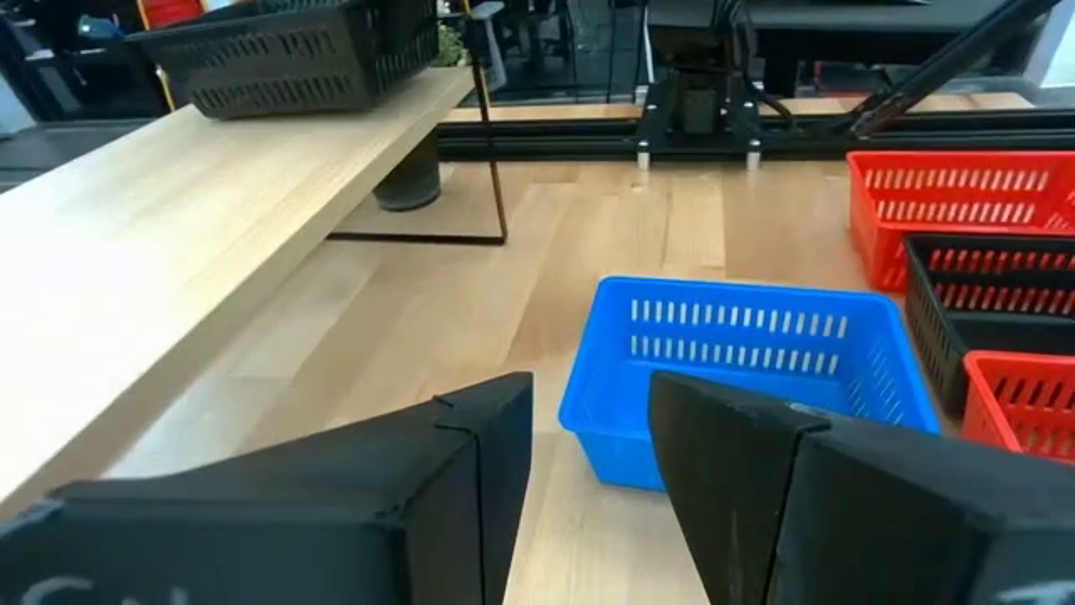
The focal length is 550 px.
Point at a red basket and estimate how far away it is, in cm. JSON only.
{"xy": [983, 192], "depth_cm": 41.3}
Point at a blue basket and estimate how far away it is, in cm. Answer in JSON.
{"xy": [803, 345], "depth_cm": 30.7}
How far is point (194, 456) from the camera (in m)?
0.33
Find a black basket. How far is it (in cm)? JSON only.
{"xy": [271, 57], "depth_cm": 30.7}
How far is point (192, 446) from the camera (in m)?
0.33
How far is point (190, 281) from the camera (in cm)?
19.5
